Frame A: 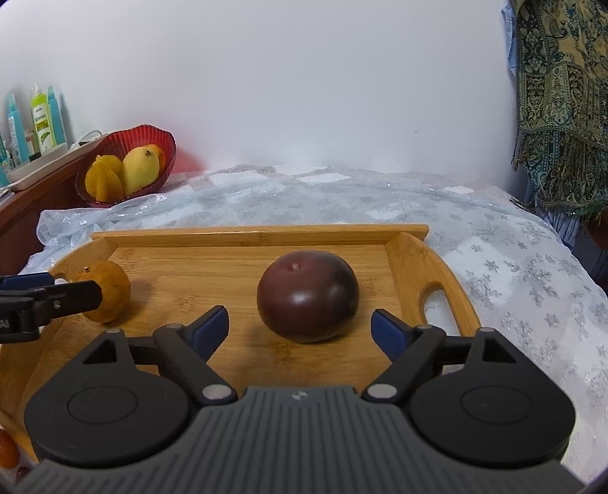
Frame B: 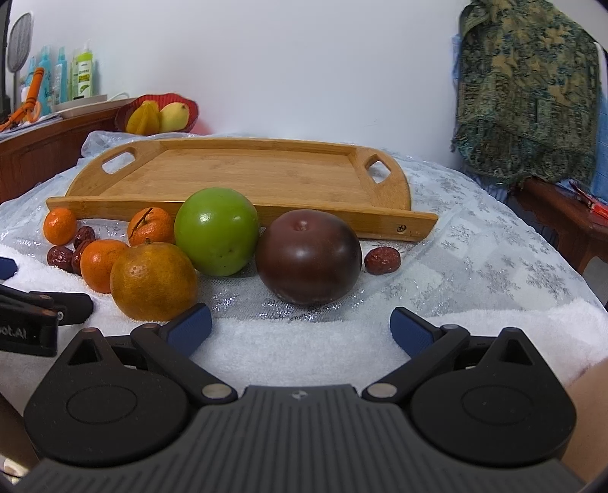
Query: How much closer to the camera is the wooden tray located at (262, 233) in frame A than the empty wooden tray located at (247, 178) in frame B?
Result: 2in
